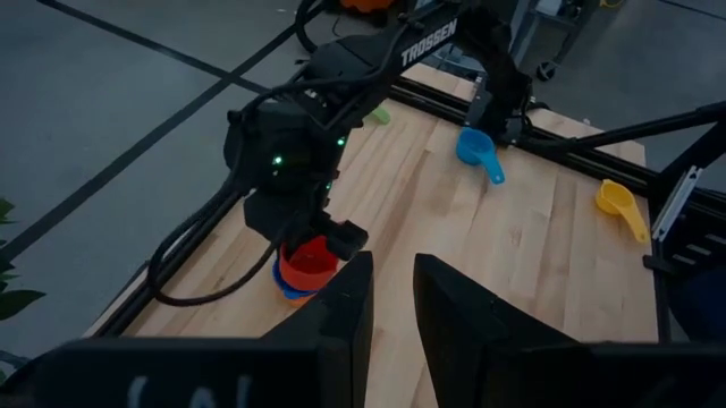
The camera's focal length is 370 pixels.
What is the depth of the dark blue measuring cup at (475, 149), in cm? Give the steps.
Actual size ≈ 10.6 cm
Edges: (459, 137), (501, 167)
Apparent size = √((501 − 459)² + (167 − 137)²) = 52 px
Distance from the camera = focal length × actual size / apparent size = 370 × 10.6 / 52 = 75.4 cm
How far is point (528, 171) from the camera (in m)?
0.782
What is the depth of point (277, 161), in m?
0.347
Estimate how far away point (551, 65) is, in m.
2.517
